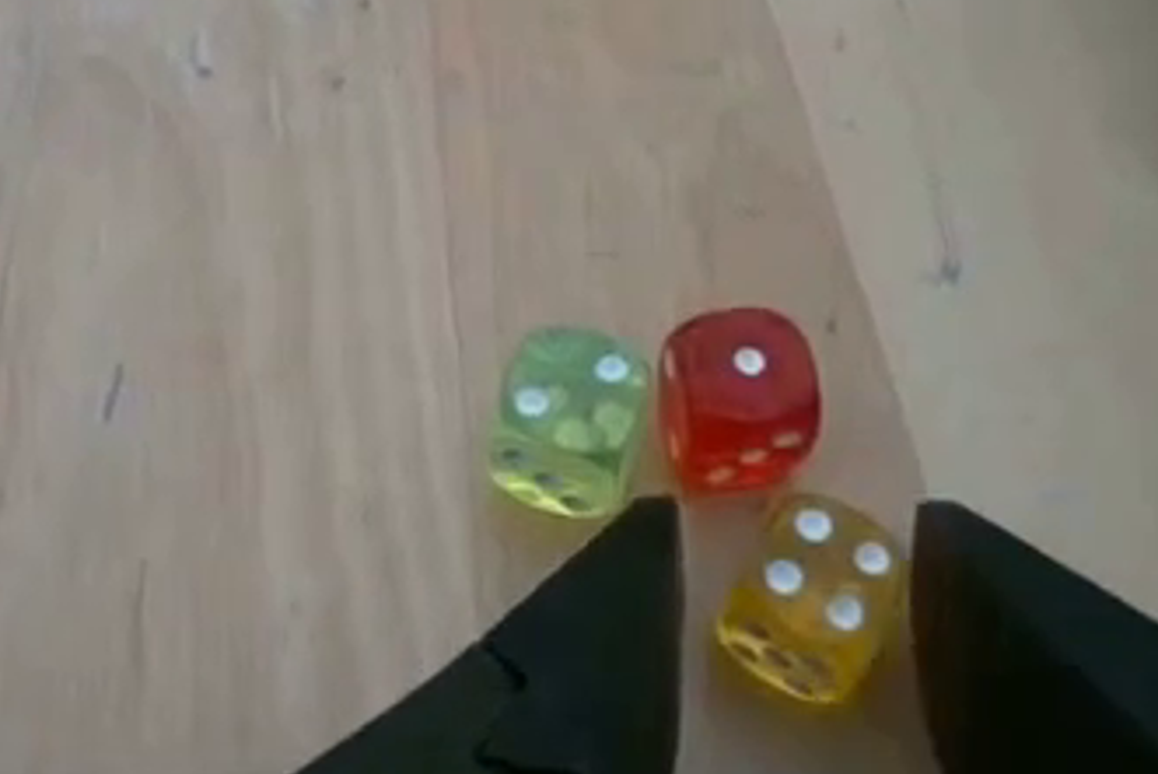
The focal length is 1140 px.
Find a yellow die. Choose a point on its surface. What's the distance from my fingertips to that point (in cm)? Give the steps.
Where the fingertips would meet: pixel (794, 553), depth ≈ 10.9 cm
Yellow die: pixel (788, 639), depth ≈ 10.0 cm
Forward = object depth - fingertip depth = 10.0 - 10.9 = -0.9 cm
Right of the fingertips ≈ -0.1 cm
Down from the fingertips ≈ 0.6 cm
Distance = √(forward² + right² + down²) = √((-0.9)² + (-0.1)² + 0.6²) = 1.1 cm
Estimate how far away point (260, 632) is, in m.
0.104
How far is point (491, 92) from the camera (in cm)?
14.5
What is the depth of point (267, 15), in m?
0.147
